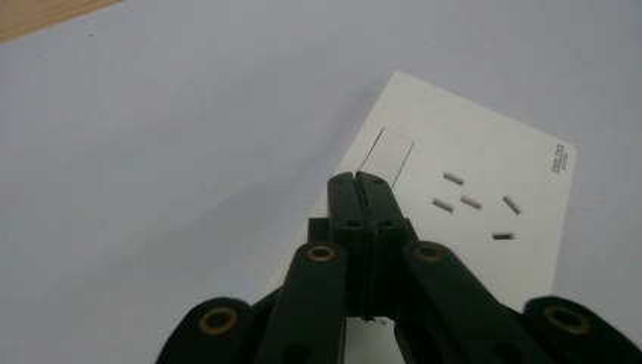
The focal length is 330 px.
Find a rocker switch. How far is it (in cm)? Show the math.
Pixel: (386, 155)
Opposite edges: (370, 147), (403, 163)
Apparent size = sqrt((403 - 370)^2 + (163 - 147)^2) = 37 px
Physical size: about 1.4 cm
Depth = focal length * physical size / apparent size = 330 * 1.4 / 37 = 12.5 cm
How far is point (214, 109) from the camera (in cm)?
16.4
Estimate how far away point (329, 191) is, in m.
0.095
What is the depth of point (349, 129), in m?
0.163
